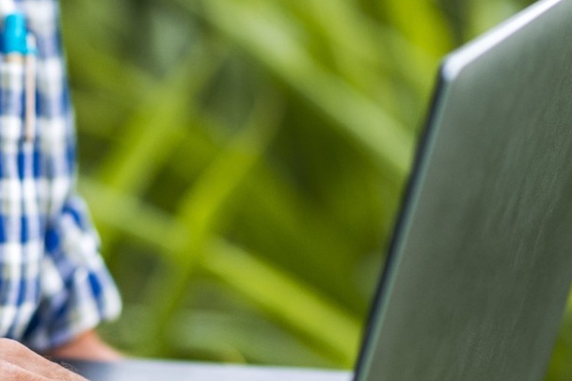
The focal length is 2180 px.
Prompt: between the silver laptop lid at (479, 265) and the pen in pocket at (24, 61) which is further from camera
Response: Of the silver laptop lid at (479, 265) and the pen in pocket at (24, 61), the one with the larger depth is the pen in pocket.

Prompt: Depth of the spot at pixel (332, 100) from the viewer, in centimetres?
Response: The z-distance from the camera to the spot at pixel (332, 100) is 155.7 cm.

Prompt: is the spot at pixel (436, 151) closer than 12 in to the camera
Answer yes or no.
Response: no

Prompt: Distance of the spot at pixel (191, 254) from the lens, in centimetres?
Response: From where the picture was taken, the spot at pixel (191, 254) is about 141.3 cm away.

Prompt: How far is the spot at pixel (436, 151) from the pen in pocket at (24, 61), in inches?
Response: As the crow flies, the spot at pixel (436, 151) to the pen in pocket at (24, 61) is 17.3 in.

